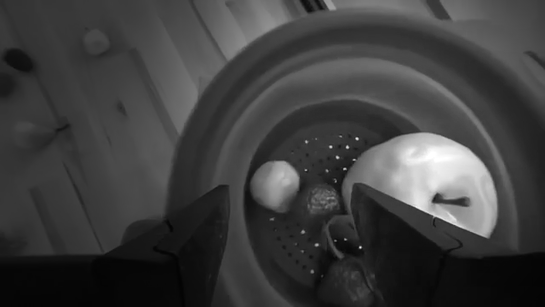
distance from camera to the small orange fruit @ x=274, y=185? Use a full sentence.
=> From the viewpoint of this photo, the small orange fruit @ x=274, y=185 is 16.9cm away.
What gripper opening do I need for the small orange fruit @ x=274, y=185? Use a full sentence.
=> The small orange fruit @ x=274, y=185 has a width of 3.0cm.
